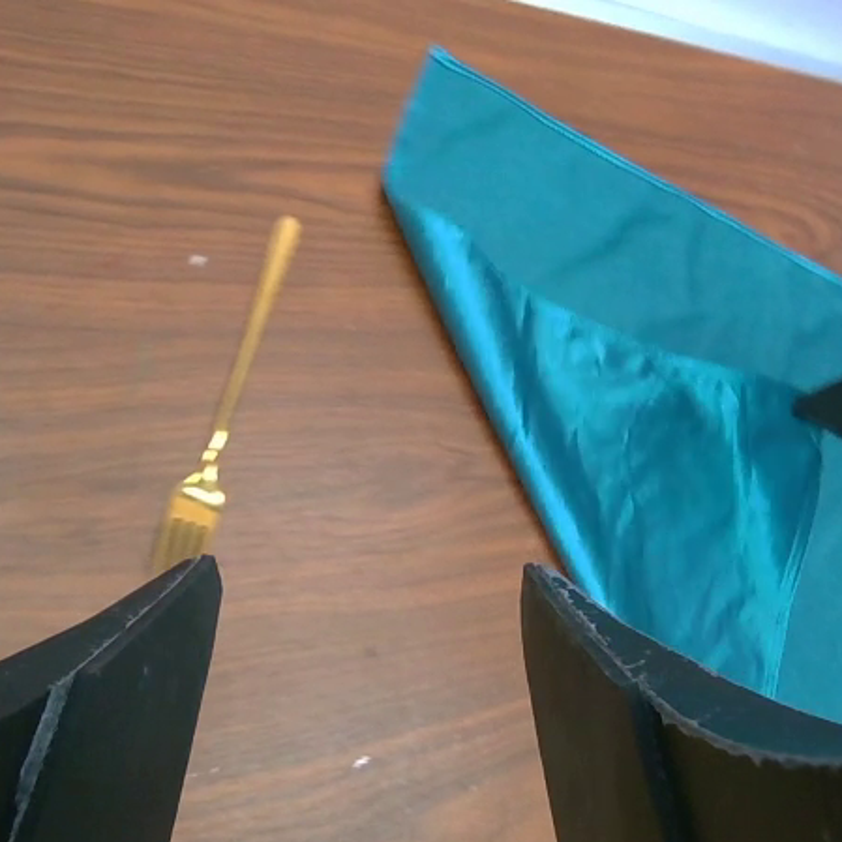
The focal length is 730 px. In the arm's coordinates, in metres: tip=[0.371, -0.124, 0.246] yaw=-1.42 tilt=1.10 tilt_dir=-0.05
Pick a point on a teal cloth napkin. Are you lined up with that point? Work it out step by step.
Teal cloth napkin: pixel (640, 338)
Where the gripper would land if lowered straight down: (213, 601)
Offset right in the image ≈ 0.271 m
Offset up in the image ≈ 0.176 m
Image right, in the arm's axes = (cos(yaw), sin(yaw)) = (cos(-1.42), sin(-1.42)) = (0.150, -0.989)
Image up, in the arm's axes = (-sin(yaw), cos(yaw)) = (0.989, 0.150)
Move = offset right * image right + offset up * image up = 0.271 * (0.150, -0.989) + 0.176 * (0.989, 0.150) = (0.215, -0.242) m
New position = tip + move = (0.371, -0.124) + (0.215, -0.242) = (0.586, -0.366) m
Length of the move = sqrt(0.215^2 + (-0.242)^2) = 0.324 m
Lined up (within 0.02 m)? 0.324 >= 0.02, so no
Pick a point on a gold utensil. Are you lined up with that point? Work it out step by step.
Gold utensil: pixel (197, 497)
Where the gripper would land if lowered straight down: (213, 601)
Offset right in the image ≈ -0.011 m
Offset up in the image ≈ 0.049 m
Image right, in the arm's axes = (cos(yaw), sin(yaw)) = (cos(-1.42), sin(-1.42)) = (0.150, -0.989)
Image up, in the arm's axes = (-sin(yaw), cos(yaw)) = (0.989, 0.150)
Move = offset right * image right + offset up * image up = -0.011 * (0.150, -0.989) + 0.049 * (0.989, 0.150) = (0.047, 0.018) m
New position = tip + move = (0.371, -0.124) + (0.047, 0.018) = (0.418, -0.106) m
Length of the move = sqrt(0.047^2 + 0.018^2) = 0.050 m
Lined up (within 0.02 m)? 0.050 >= 0.02, so no
